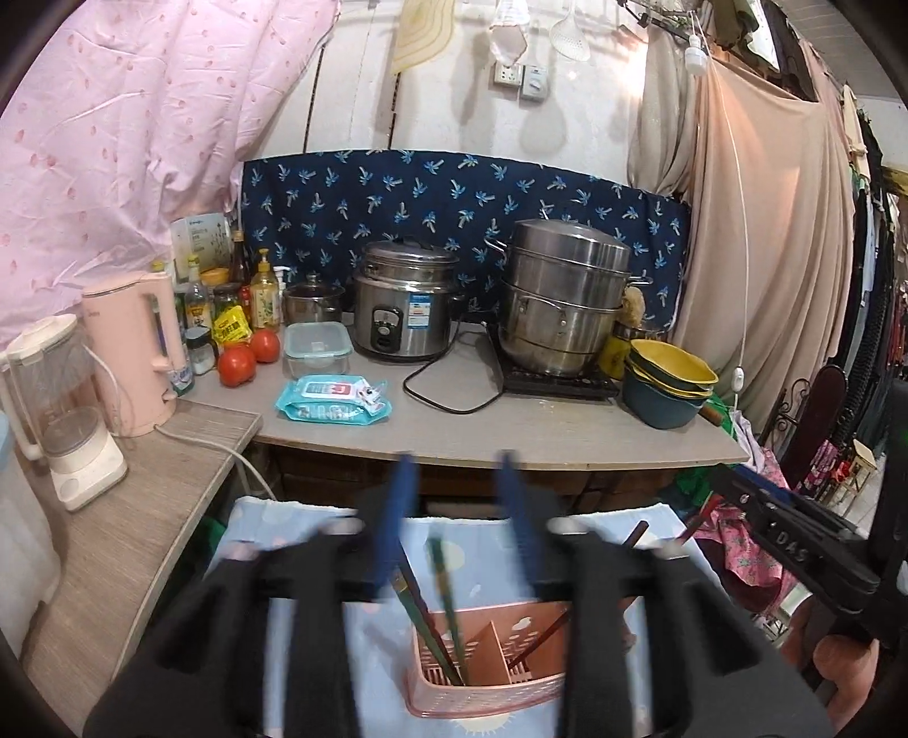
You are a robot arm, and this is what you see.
Suppose a fan blew on the blue patterned cloth at pixel x=273, y=528 from the side that faces the centre of the picture. Which way would it get pushed, right or left?
Options: right | left

left

To look directly at the blue patterned cloth at pixel x=273, y=528, should a person facing the camera head-on turn right or left?
Options: left | right

right

